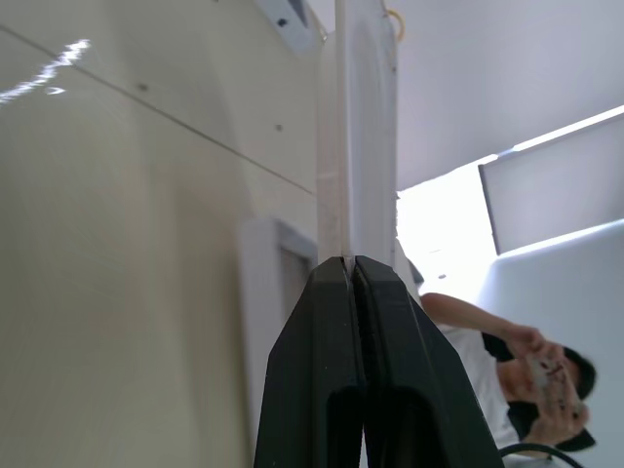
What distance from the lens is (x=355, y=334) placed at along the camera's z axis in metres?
0.067

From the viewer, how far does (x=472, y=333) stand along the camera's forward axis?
0.972 m

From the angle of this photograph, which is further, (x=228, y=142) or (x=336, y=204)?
(x=228, y=142)

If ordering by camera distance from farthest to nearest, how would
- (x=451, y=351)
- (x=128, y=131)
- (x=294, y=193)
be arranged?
(x=294, y=193) > (x=128, y=131) > (x=451, y=351)

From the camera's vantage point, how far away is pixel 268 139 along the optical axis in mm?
304

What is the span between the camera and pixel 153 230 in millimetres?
165

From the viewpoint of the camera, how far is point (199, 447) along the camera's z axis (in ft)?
0.484

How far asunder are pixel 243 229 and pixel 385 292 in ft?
0.509

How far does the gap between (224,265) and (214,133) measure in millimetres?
89

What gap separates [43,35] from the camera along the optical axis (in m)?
0.146

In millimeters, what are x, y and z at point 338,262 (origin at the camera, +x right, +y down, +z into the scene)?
(6, 6, 90)

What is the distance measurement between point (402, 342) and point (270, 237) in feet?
0.502

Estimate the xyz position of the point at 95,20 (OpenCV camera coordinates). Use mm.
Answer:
(-99, -99, 174)

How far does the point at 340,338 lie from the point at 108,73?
0.555ft

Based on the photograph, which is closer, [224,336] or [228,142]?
[224,336]

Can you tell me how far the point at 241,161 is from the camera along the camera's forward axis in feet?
0.834

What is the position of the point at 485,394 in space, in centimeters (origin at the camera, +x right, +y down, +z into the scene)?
(42.2, 38.5, 93.3)

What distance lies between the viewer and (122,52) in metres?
0.184

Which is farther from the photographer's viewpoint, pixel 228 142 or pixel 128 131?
pixel 228 142

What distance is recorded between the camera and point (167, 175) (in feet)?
0.603

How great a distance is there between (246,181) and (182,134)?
2.17 inches

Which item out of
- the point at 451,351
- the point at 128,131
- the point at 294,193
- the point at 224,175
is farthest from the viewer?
the point at 294,193

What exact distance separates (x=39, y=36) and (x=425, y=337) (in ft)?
0.567
